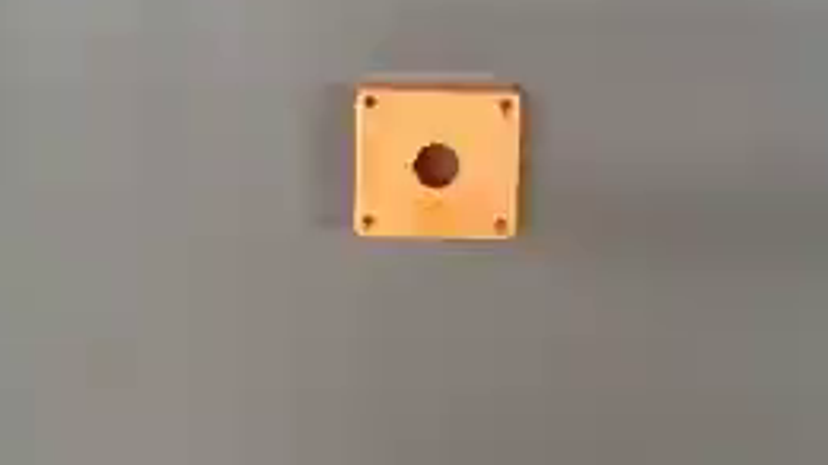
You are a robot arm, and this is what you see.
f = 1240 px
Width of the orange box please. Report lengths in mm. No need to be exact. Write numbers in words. Seventy-seven millimetres.
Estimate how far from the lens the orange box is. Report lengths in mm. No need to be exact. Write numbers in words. Five hundred ninety millimetres.
